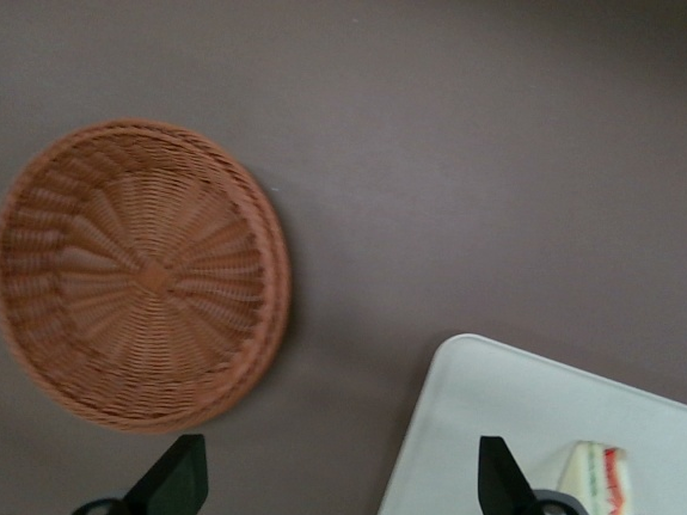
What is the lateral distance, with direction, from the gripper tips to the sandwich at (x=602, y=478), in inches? With respect to the gripper tips, the lateral displacement of the sandwich at (x=602, y=478) is 9.1 in right.
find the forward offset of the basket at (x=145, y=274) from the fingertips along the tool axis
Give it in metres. The remaining forward travel before the fingers are even with the basket at (x=145, y=274) is 0.315 m.
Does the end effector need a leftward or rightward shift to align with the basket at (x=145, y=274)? With respect to the fingers, the basket at (x=145, y=274) is located on the left.
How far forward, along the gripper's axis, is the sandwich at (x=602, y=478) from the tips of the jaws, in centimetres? The sandwich at (x=602, y=478) lies ahead of the gripper tips, along the gripper axis, by 26.4 cm.
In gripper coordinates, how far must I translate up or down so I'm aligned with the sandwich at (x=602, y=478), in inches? The TCP, moving up or down in the gripper's own frame to center on the sandwich at (x=602, y=478), needs to go 7.0 in down.
